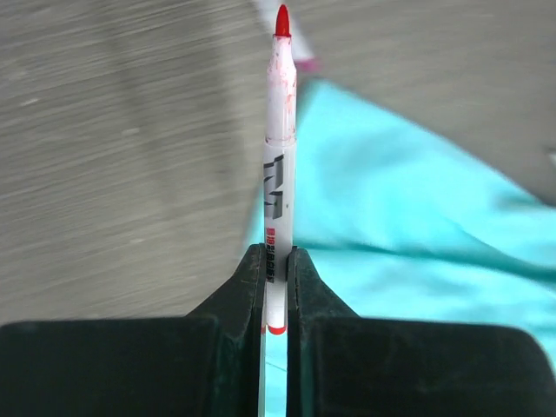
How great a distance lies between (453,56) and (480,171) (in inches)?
2.96

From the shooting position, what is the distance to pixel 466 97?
9.70 inches

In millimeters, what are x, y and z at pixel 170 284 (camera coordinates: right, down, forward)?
(-76, 54, 265)

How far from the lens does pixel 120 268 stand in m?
0.255

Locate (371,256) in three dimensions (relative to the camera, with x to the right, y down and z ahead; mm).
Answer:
(64, 33, 256)

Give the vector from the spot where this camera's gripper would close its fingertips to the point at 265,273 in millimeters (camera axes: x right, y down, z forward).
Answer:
(-2, 0, -37)

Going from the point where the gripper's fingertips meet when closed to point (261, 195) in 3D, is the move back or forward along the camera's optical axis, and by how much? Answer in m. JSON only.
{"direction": "forward", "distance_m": 0.103}

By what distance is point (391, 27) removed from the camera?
0.223m

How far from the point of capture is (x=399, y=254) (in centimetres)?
26.8

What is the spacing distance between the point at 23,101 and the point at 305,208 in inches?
6.91

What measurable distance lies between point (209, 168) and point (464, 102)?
17.3 centimetres

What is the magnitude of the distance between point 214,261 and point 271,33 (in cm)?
15.2

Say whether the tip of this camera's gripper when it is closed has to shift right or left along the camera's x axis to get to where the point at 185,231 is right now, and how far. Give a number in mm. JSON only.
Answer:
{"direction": "left", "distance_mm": 60}

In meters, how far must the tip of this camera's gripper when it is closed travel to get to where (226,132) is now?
0.109

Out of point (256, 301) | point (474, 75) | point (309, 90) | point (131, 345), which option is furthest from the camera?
point (474, 75)

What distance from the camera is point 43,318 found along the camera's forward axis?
26.0 cm

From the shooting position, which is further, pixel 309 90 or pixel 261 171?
pixel 261 171

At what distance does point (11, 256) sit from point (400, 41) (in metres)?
0.279

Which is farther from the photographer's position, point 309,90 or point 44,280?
point 44,280

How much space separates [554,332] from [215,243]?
0.915 ft

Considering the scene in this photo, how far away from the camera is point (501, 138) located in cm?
26.1

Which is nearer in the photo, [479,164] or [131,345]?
[131,345]

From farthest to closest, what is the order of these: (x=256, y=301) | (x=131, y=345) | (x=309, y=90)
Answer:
(x=309, y=90)
(x=256, y=301)
(x=131, y=345)

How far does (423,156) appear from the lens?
0.230 meters

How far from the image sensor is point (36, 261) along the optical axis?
24.4 cm

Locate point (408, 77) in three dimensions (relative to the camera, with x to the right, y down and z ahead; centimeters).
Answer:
(8.2, -8.2, 23.6)

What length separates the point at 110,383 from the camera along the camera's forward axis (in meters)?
0.031
